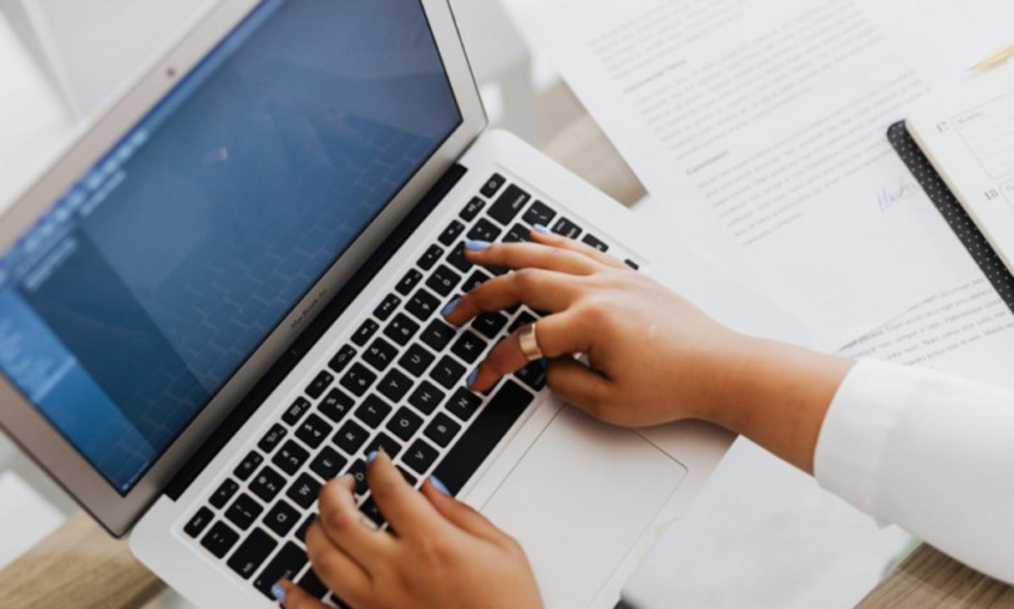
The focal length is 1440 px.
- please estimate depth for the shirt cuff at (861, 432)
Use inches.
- 30.4 inches
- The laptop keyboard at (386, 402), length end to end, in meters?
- 0.269 meters
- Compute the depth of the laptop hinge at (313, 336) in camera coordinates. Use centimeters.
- 83.0 centimeters
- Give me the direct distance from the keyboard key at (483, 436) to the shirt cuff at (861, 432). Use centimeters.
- 20.5 centimeters
